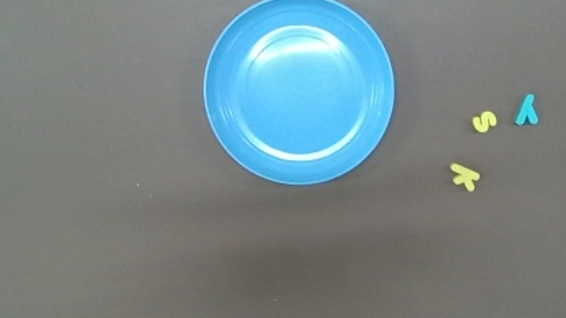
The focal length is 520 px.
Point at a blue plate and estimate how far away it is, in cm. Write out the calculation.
Location: (299, 78)
Edges: (204, 89), (394, 89)
Size in the image = 394 - 204 = 190 px
Real size: about 19.7 cm
Distance from the camera = focal length * real size / size in the image = 520 * 19.7 / 190 = 53.9 cm
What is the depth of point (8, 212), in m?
0.59
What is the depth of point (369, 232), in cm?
58.4
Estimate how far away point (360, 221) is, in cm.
58.2
